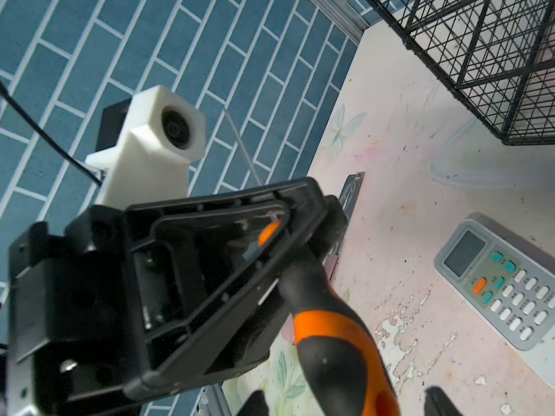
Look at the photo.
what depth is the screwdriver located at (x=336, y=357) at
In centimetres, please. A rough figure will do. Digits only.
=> 8
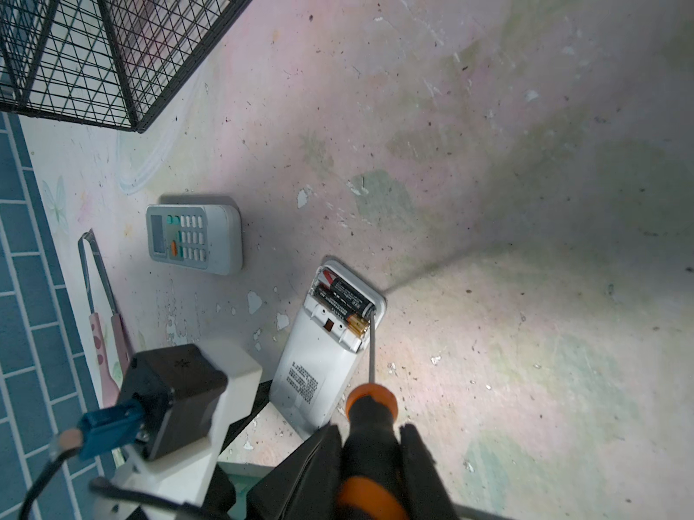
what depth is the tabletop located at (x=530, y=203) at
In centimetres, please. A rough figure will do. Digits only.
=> 14
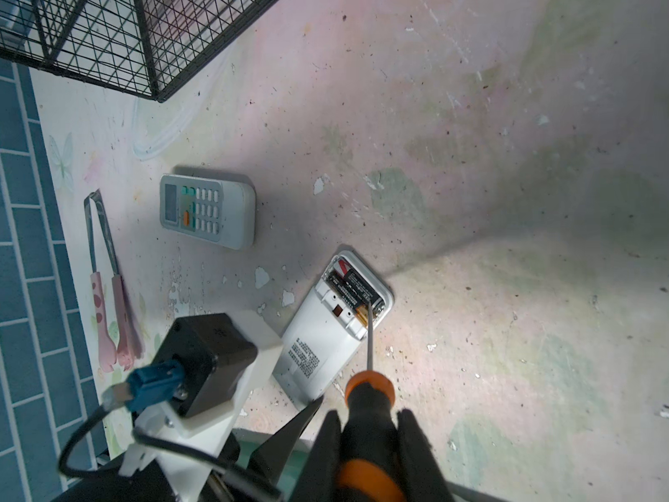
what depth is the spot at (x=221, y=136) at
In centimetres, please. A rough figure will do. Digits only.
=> 29
